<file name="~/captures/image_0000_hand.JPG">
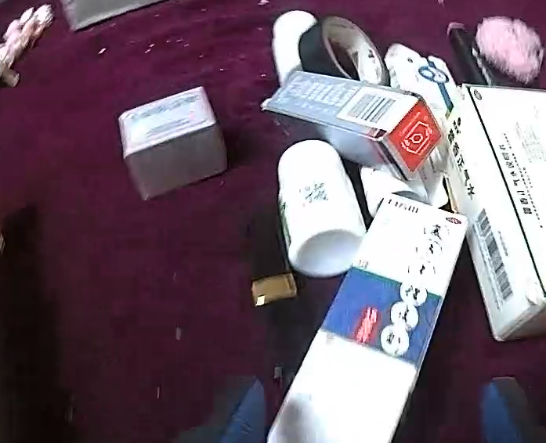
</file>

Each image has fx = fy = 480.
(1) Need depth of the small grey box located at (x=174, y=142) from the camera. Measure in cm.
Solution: 22.9 centimeters
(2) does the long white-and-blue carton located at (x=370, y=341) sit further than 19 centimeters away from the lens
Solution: nope
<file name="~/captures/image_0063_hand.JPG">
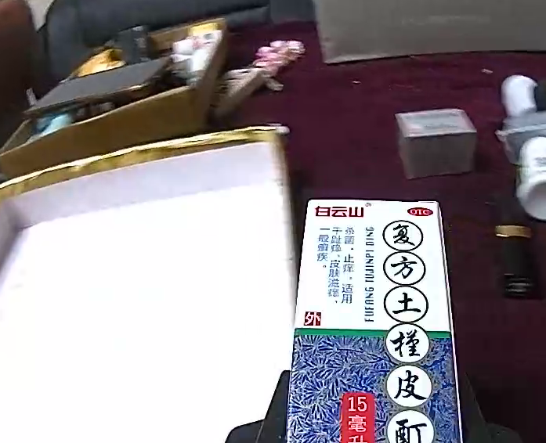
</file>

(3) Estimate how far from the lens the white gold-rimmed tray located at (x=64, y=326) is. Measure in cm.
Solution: 25.8 centimeters
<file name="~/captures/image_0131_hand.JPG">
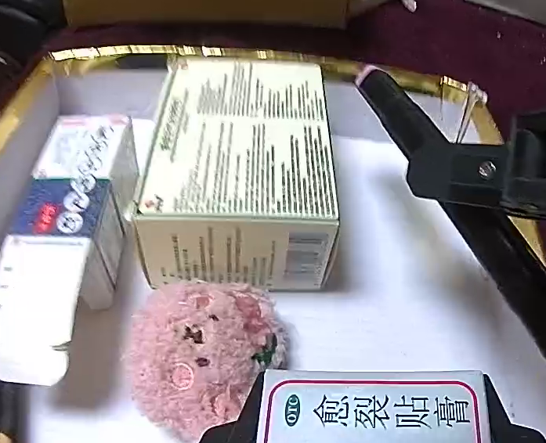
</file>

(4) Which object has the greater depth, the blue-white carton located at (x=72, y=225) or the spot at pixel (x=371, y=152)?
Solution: the spot at pixel (x=371, y=152)
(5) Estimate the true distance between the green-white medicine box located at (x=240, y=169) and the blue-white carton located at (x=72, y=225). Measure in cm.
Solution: 6.3 centimeters
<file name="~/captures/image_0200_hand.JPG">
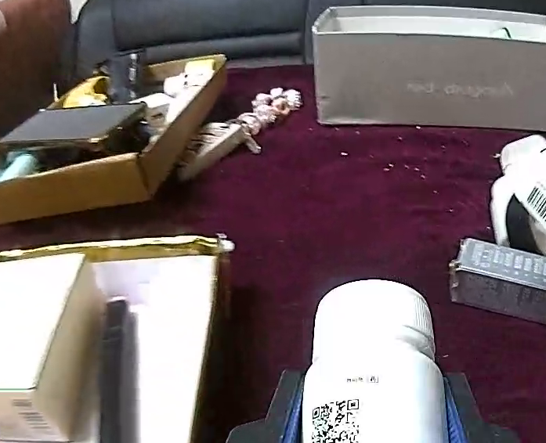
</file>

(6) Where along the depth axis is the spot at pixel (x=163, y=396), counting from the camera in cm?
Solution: 22.7 centimeters
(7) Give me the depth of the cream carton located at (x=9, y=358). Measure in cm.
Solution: 20.1 centimeters
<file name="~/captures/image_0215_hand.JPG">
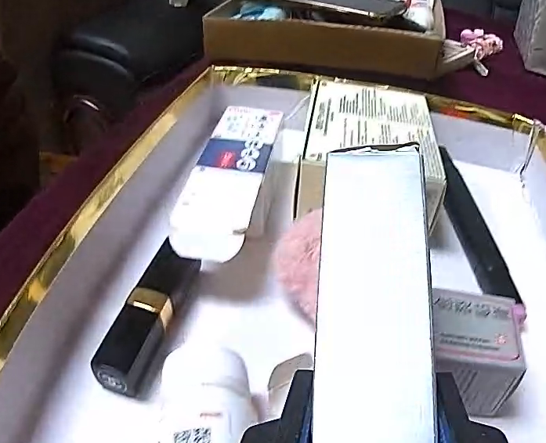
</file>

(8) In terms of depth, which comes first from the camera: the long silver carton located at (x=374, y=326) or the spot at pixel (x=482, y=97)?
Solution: the long silver carton located at (x=374, y=326)
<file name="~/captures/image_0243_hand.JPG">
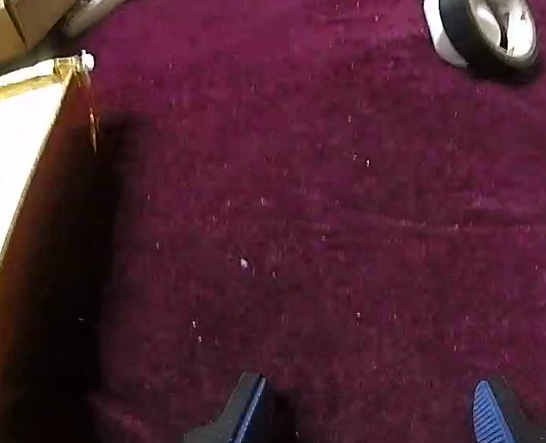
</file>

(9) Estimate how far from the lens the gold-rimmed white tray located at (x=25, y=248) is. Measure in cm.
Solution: 13.6 centimeters
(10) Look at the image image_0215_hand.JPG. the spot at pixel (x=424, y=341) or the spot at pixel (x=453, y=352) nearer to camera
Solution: the spot at pixel (x=424, y=341)
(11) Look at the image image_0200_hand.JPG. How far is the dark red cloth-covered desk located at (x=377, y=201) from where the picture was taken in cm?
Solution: 35.8 centimeters
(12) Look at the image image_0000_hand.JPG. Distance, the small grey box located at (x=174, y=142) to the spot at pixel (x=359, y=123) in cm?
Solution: 9.0 centimeters
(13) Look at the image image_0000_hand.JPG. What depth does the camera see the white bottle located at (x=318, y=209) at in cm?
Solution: 19.5 centimeters
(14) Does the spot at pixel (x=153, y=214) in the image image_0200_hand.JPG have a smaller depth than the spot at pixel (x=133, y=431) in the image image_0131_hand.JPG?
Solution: nope
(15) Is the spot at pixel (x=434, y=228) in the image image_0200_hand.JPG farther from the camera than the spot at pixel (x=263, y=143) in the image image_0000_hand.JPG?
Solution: yep
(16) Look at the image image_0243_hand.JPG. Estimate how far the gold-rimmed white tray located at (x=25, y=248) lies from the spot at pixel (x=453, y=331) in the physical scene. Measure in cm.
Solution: 13.2 centimeters
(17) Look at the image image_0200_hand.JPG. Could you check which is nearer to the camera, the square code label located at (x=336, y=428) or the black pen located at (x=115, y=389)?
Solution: the square code label
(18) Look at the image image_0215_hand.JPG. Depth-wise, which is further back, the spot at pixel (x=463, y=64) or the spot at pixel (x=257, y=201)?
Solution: the spot at pixel (x=463, y=64)
